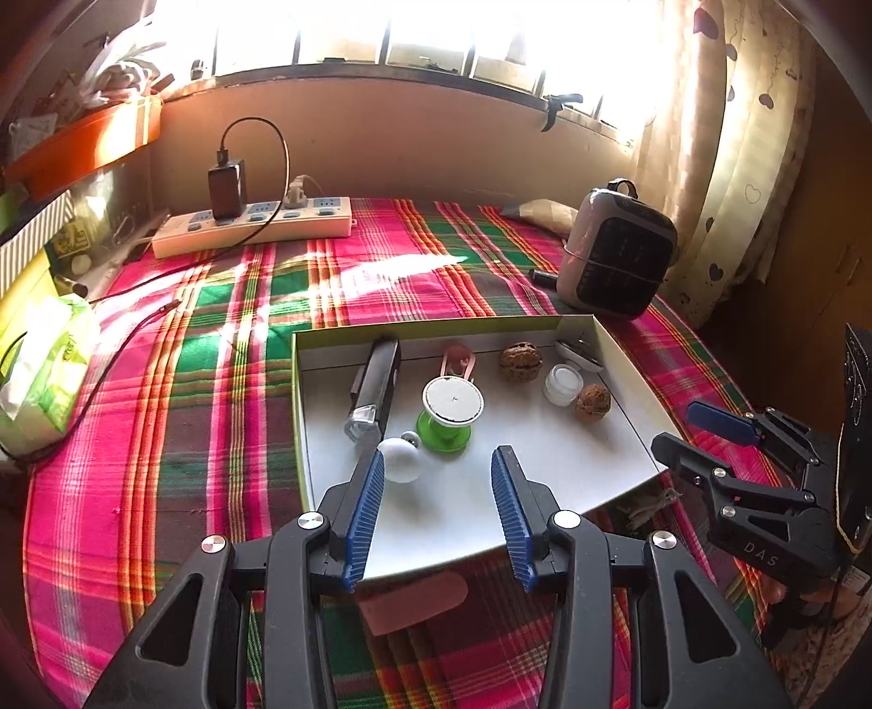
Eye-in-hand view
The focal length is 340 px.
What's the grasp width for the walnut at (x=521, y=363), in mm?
30 millimeters

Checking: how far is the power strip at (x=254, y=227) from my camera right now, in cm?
31.1 centimeters

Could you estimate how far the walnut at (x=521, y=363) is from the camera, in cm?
22.7 centimeters

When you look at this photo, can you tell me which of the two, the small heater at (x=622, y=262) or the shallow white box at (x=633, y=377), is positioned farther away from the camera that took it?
the small heater

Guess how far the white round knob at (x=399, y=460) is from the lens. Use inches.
6.4 inches

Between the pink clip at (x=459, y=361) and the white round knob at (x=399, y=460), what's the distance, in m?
0.087 meters

